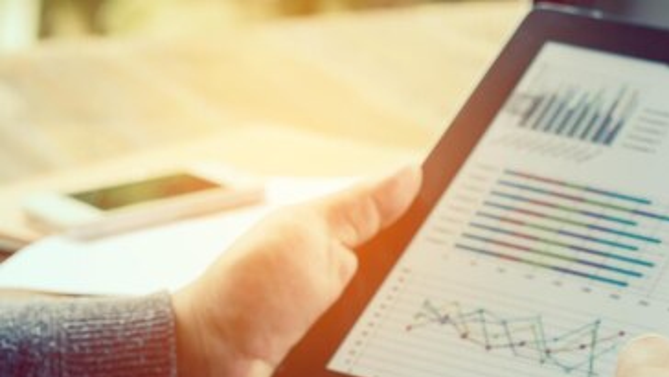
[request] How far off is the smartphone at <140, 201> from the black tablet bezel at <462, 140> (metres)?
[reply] 0.208
